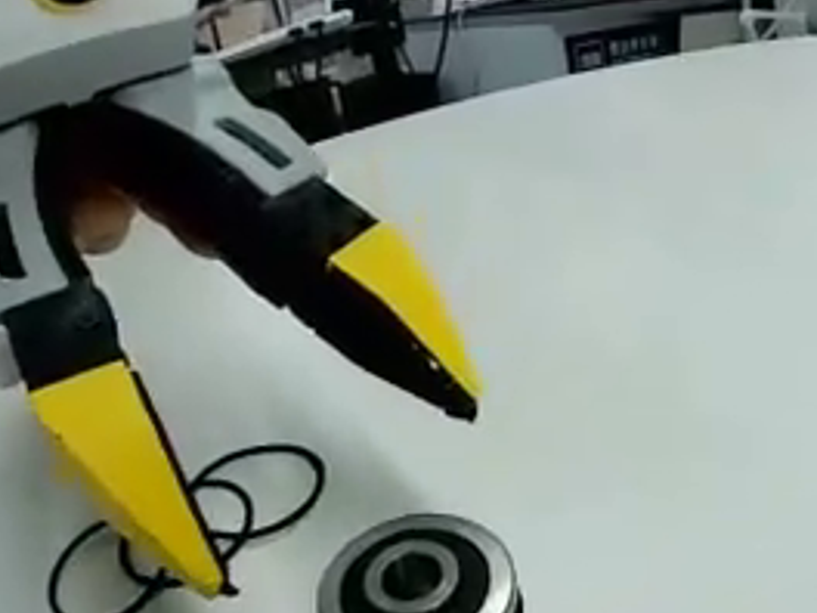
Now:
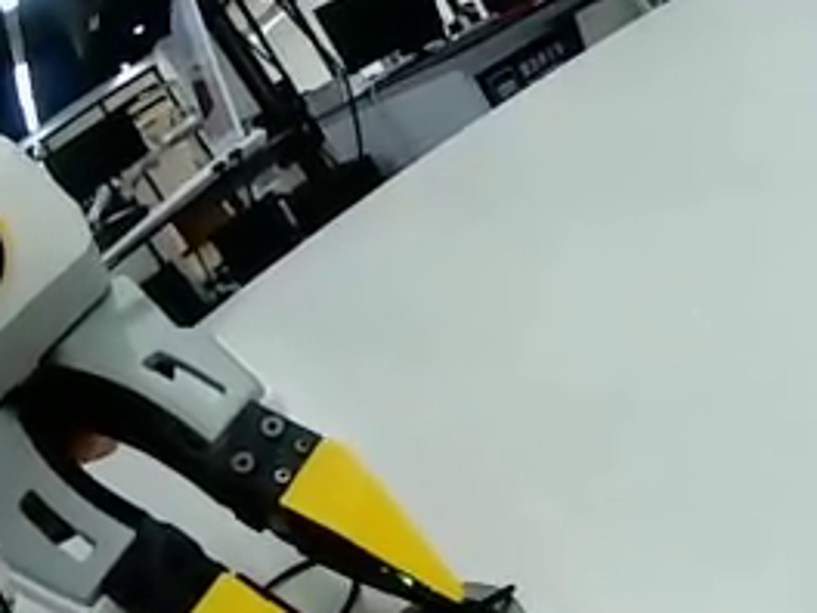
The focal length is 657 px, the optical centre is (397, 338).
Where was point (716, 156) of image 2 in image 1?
[795, 196]
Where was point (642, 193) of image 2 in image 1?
[713, 201]
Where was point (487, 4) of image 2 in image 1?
out of view
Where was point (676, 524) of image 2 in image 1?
[672, 532]
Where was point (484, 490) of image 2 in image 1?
[482, 430]
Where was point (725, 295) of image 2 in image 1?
[774, 328]
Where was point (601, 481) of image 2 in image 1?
[607, 462]
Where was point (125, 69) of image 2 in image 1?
out of view
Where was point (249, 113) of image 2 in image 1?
out of view
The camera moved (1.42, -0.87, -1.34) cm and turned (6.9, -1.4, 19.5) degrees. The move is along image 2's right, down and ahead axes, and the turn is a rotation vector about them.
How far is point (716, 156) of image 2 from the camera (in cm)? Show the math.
Same point in image 1: (795, 196)
Lens distortion: too large to triangulate
Estimated depth ≈ 31.9 cm
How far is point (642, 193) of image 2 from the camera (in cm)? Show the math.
Same point in image 1: (713, 201)
Lens distortion: too large to triangulate
Estimated depth ≈ 33.0 cm
